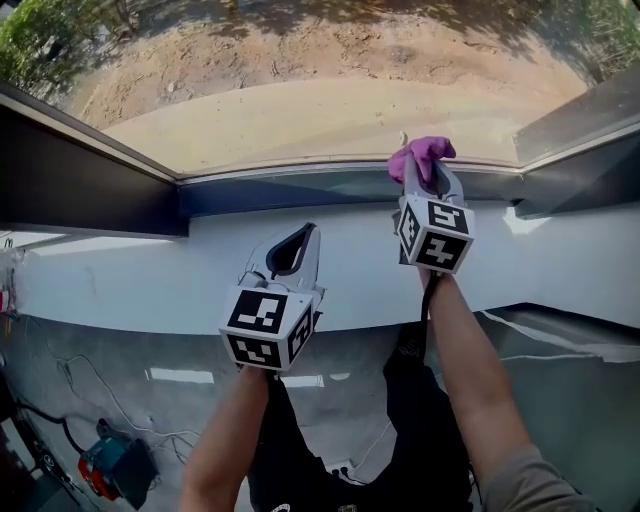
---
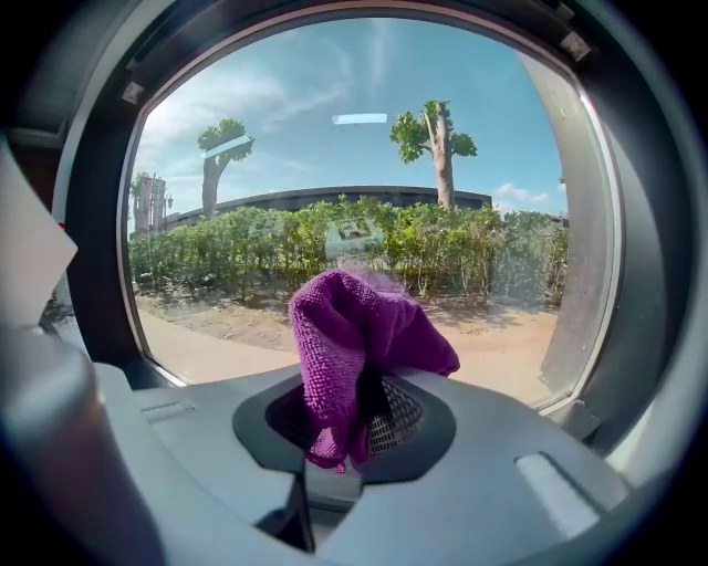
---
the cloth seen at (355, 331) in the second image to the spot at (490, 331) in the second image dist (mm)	998
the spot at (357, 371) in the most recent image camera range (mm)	74
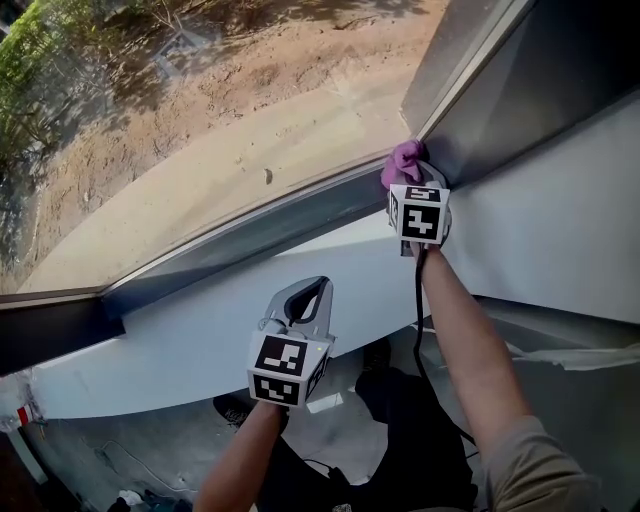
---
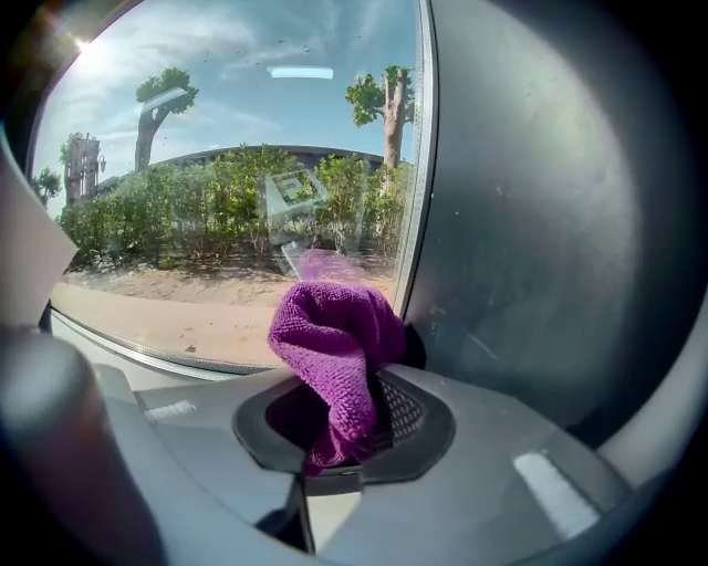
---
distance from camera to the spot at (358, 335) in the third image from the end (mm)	82
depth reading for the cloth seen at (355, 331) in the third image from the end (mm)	81
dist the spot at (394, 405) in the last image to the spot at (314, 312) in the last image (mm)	63
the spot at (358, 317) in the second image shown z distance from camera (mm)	84
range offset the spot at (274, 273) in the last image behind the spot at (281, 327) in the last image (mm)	828
